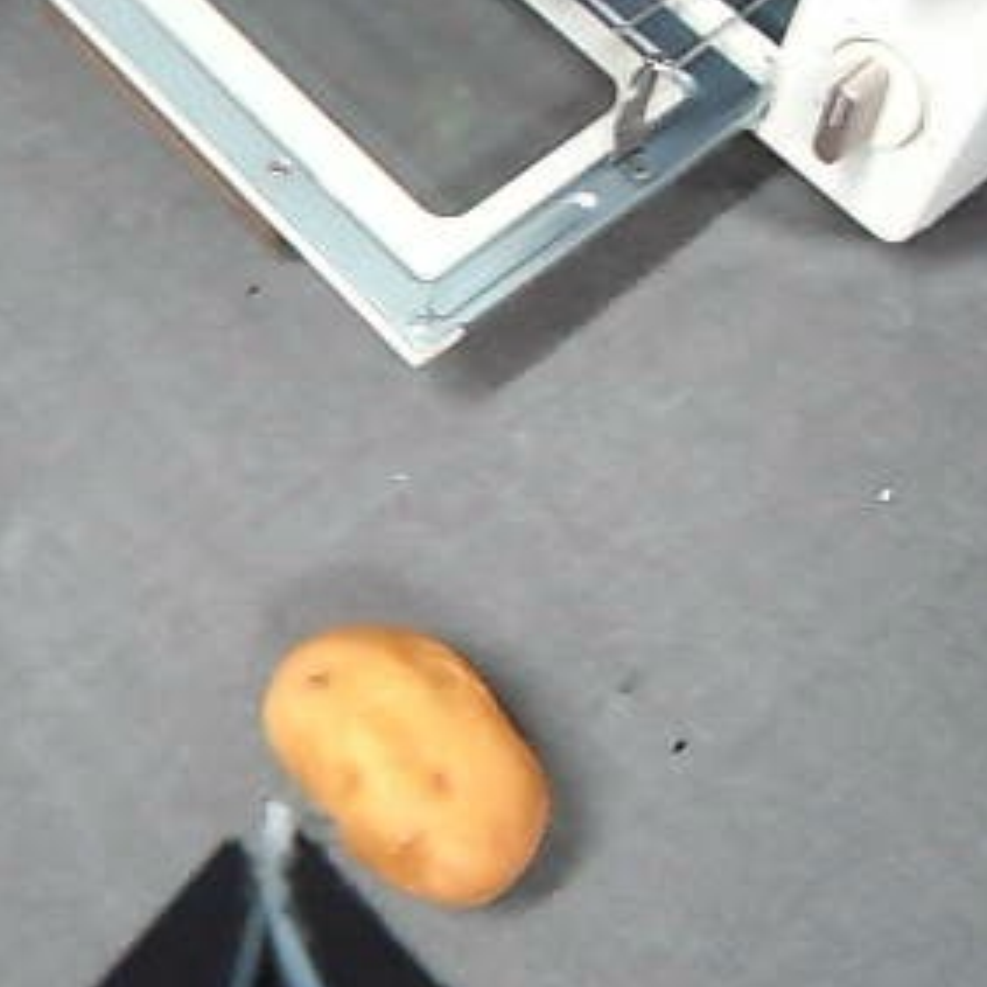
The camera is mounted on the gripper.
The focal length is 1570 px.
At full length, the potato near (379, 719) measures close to 3.5 inches.
